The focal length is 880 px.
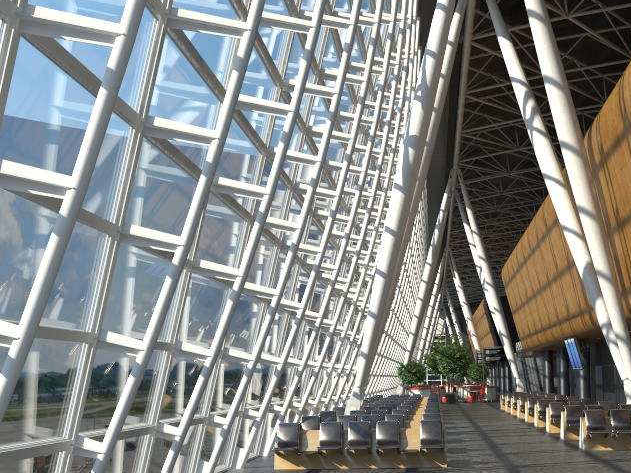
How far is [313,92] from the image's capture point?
14.7 meters

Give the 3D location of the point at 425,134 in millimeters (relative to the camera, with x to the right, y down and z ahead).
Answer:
(2832, -2577, 23392)

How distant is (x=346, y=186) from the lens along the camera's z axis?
2475cm

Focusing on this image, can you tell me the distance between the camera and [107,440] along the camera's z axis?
876cm

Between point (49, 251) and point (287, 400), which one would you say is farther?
point (287, 400)

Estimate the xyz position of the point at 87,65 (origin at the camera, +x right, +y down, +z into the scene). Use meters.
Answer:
(-1.98, -1.46, 7.99)

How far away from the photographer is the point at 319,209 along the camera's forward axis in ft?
69.5

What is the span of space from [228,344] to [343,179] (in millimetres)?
4197

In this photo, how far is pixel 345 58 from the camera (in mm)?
14698

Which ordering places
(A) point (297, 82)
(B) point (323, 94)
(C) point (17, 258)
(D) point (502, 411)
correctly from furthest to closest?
(D) point (502, 411) → (B) point (323, 94) → (A) point (297, 82) → (C) point (17, 258)

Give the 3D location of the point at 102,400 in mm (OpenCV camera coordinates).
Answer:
(-2368, 1808, 9644)

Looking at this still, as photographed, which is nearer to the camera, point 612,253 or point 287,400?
point 287,400

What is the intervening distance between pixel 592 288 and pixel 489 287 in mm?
30384

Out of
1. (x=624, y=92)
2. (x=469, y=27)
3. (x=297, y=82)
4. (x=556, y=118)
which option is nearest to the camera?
(x=297, y=82)

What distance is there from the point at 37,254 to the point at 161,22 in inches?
119

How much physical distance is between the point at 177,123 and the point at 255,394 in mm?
9792

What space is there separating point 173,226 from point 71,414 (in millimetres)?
2961

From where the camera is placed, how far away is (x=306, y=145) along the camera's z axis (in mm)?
18146

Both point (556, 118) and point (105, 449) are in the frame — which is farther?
point (556, 118)

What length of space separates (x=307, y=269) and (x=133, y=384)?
1205 centimetres

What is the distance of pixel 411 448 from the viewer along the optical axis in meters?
16.1

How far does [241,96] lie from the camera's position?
12.0 m

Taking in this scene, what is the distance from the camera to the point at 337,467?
16118mm
